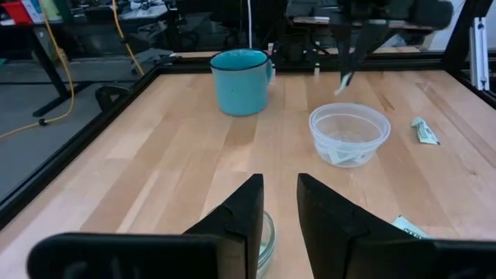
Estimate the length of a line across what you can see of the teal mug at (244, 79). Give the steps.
Real size ≈ 13.1 cm
Opposite edges: (238, 49), (251, 114)
Apparent size = √((251 - 238)² + (114 - 49)²) = 66 px
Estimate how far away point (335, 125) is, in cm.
39.2
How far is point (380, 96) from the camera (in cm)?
50.7
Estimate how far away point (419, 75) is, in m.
0.574
